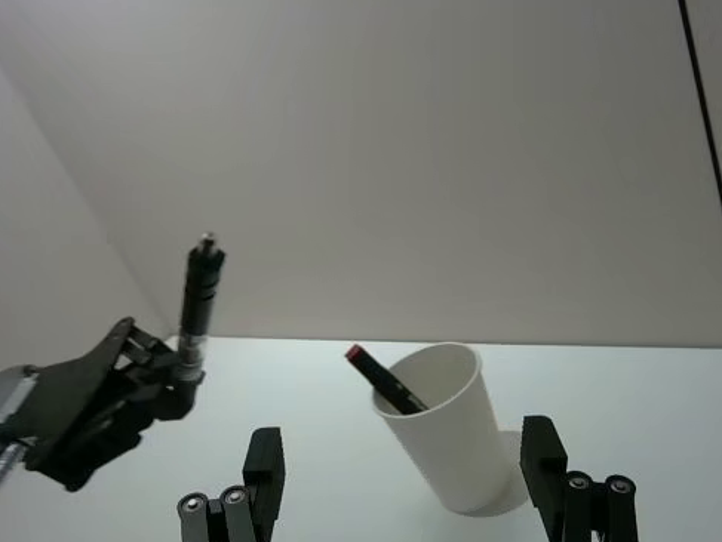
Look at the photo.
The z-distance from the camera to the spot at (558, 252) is 0.534 m.
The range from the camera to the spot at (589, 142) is 0.457 m.
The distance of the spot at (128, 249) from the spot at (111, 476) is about 0.452 m.
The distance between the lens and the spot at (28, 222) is 0.945 m.
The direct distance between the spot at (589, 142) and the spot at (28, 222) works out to 0.860 m.
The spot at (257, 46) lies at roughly 0.613 m from the camera.
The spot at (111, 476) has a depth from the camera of 0.767 m.
